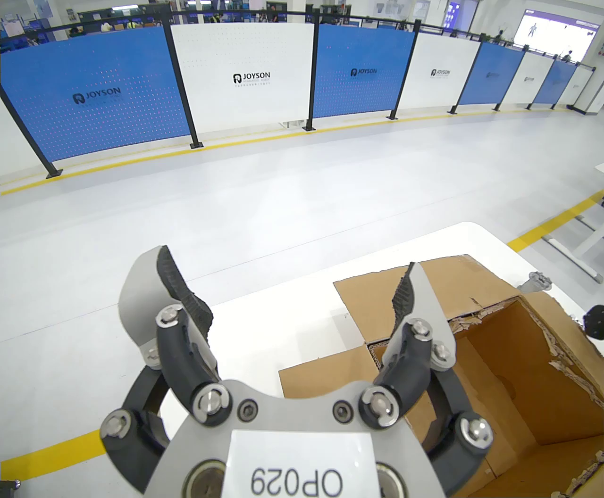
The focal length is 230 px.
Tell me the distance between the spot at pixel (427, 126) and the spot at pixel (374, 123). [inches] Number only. 31.1
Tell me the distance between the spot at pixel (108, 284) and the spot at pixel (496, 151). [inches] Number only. 167.5
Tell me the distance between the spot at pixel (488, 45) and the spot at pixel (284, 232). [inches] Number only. 171.8
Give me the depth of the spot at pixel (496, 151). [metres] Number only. 2.738
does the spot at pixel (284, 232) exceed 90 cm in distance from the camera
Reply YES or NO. YES
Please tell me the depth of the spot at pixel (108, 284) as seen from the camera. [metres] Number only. 1.281
